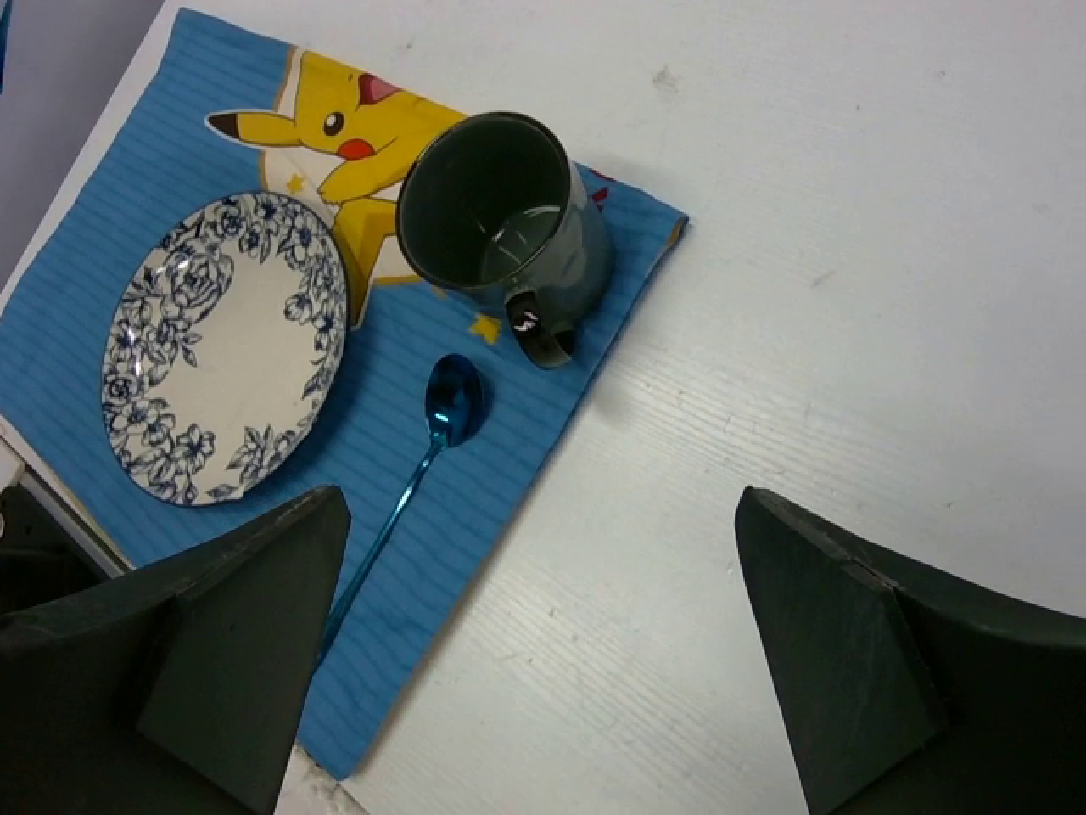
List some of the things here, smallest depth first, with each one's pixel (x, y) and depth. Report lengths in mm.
blue spoon: [453, 399], 358 mm
dark green mug: [496, 213], 378 mm
white floral plate: [224, 347], 454 mm
blue Pikachu placemat: [226, 107], 512 mm

